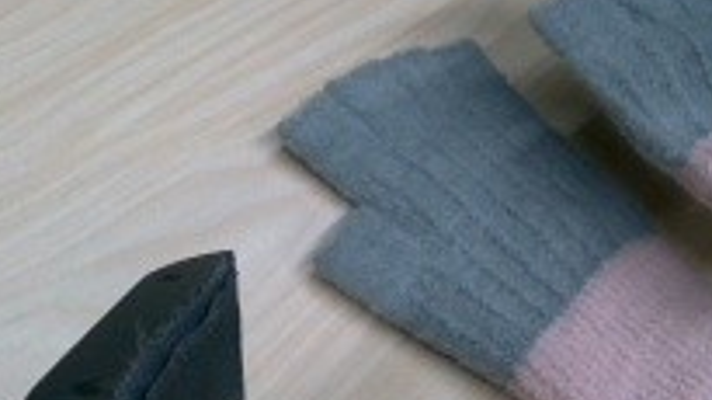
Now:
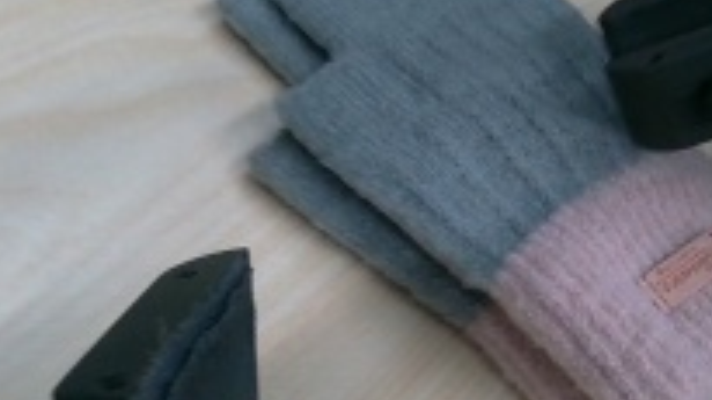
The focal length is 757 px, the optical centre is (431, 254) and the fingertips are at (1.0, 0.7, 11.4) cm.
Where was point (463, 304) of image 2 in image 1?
[501, 365]
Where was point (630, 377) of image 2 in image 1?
out of view
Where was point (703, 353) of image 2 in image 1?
[703, 388]
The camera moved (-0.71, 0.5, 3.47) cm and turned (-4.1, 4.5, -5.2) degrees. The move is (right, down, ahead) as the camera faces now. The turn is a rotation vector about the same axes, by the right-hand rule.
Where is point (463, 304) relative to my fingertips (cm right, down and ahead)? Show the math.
In image 1: (501, 365)
Lens distortion: small
With the camera's turn undone = (501, 365) rotated by (4.1, -4.5, 5.2) degrees = (433, 313)
Parallax in x = 433 - 463 = -30 px
Pixels from centre = 433 - 431 = 2 px
Depth = (focal length × move right - pixels from centre × move ahead) / parallax = (757 × (-0.71) - 2 × 3.47) / (-30) = (-537.47 - 6.94) / (-30) = -544.41 / (-30) = 18.1 cm
Right of the camera = (x - centre x) × depth / focal length = (463 - 431) × 18.1 / 757 = 0.8 cm
Down from the camera = (y - centre y) × depth / focal length = (304 - 254) × 18.1 / 757 = 1.2 cm
Offset = (right, down, depth) - fingertips = (0.8, 1.2, 18.1) - (1.0, 0.7, 11.4) = (-0.2, 0.5, 6.7) cm
Would closing now pinch that exact spot? no
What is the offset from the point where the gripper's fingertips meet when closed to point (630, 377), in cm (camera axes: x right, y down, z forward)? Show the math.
In image 1: out of view, so can't triangulate
Depth by eye ≈ 17.1 cm
Right of the camera = (x - centre x) × depth / focal length = (630 - 431) × 17.1 / 757 = 4.5 cm
Down from the camera = (y - centre y) × depth / focal length = (377 - 254) × 17.1 / 757 = 2.8 cm
Offset = (right, down, depth) - fingertips = (4.5, 2.8, 17.1) - (1.0, 0.7, 11.4) = (3.5, 2.1, 5.7) cm
Would closing now pinch that exact spot? no
